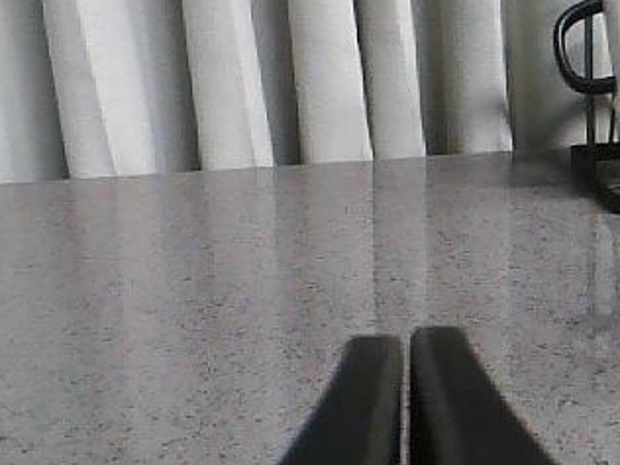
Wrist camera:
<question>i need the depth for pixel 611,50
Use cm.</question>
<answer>59.6</answer>
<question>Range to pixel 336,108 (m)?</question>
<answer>0.779</answer>
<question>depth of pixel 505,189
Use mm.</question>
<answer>682</answer>
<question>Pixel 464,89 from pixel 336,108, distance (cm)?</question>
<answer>10.6</answer>
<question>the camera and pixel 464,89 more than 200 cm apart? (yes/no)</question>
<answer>no</answer>
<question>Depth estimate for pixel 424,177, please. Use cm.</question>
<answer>72.6</answer>
